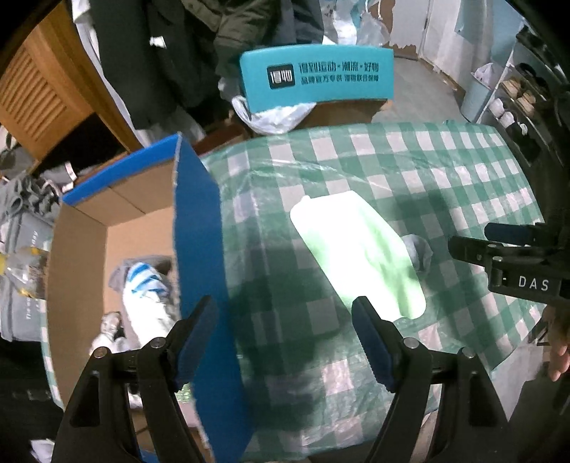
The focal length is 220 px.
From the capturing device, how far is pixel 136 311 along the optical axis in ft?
0.45

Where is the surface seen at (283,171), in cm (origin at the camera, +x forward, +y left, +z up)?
(27.0, 0.1, 8.7)

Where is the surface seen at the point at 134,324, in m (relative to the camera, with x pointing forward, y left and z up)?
(0.136, 0.120, -0.068)

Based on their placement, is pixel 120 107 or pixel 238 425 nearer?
pixel 238 425

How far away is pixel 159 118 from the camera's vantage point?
38.4 centimetres

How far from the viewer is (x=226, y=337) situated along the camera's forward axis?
0.19 meters

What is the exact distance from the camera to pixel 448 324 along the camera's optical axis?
195mm

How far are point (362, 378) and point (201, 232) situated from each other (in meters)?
0.22

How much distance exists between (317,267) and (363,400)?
157 mm

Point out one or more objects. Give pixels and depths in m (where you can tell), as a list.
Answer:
- louvred wooden cabinet (39,89)
- teal sign (316,80): 0.355 m
- white plastic bag (270,116): 0.395 m
- cardboard box (78,249)

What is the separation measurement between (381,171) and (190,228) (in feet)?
0.83

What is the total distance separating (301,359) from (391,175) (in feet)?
0.85

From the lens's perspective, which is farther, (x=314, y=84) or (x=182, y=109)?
(x=182, y=109)

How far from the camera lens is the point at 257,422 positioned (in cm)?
17.2

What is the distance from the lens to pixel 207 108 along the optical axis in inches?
25.54

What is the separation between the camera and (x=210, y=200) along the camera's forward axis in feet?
0.75

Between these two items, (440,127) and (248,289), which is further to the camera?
(440,127)

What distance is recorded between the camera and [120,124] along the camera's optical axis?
0.48 metres
